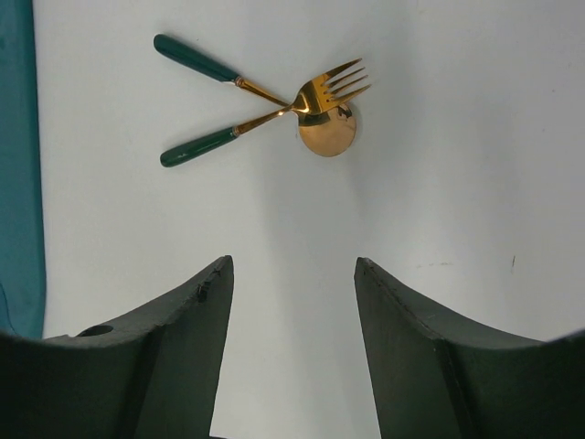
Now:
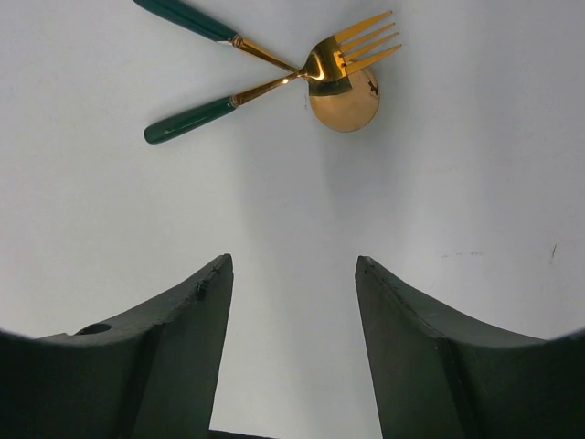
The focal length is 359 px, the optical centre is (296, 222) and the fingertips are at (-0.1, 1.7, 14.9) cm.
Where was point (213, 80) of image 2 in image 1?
[218, 113]
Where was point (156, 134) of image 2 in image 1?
[171, 158]
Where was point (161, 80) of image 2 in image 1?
[176, 114]
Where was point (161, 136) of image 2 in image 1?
[175, 160]
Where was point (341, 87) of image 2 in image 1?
[322, 119]
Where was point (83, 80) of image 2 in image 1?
[111, 114]
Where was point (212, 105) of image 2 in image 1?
[218, 134]
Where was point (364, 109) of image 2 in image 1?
[343, 137]
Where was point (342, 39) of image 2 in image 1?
[324, 80]
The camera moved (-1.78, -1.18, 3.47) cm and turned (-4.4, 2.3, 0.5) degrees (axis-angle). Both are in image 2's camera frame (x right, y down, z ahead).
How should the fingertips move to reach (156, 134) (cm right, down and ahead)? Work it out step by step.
Match in image 1: (171, 158)
Lens distortion: small
With the camera's turn undone = (171, 158) rotated by (4.4, -2.3, -0.5) degrees = (152, 129)
Parallax in y = 129 - 134 = -5 px, too small to triangulate
Depth: about 26.6 cm
Right of the camera = (x - centre x) * depth / focal length = (156 - 296) * 26.6 / 359 = -10.4 cm
Down from the camera = (y - centre y) * depth / focal length = (134 - 222) * 26.6 / 359 = -6.5 cm
Offset = (right, down, depth) - fingertips = (-10.4, -6.5, 26.6) - (-0.1, 1.7, 14.9) = (-10.3, -8.2, 11.7) cm
Would closing now pinch that exact spot? no
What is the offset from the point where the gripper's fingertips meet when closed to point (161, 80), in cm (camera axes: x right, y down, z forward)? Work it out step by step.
Match in image 1: (176, 114)
Lens distortion: small
With the camera's turn undone = (176, 114) rotated by (4.4, -2.3, -0.5) degrees = (155, 82)
Parallax in x = 155 - 161 = -6 px, too small to triangulate
Depth: about 26.0 cm
Right of the camera = (x - centre x) * depth / focal length = (161 - 296) * 26.0 / 359 = -9.8 cm
Down from the camera = (y - centre y) * depth / focal length = (80 - 222) * 26.0 / 359 = -10.3 cm
Offset = (right, down, depth) - fingertips = (-9.8, -10.3, 26.0) - (-0.1, 1.7, 14.9) = (-9.7, -12.0, 11.1) cm
Would closing now pinch that exact spot? no
